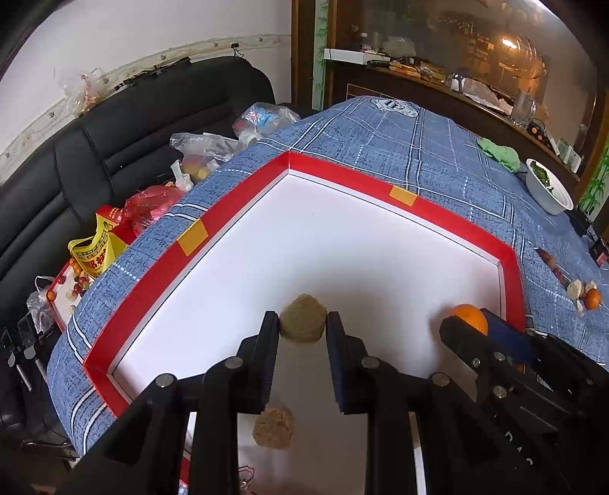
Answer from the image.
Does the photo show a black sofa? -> Yes.
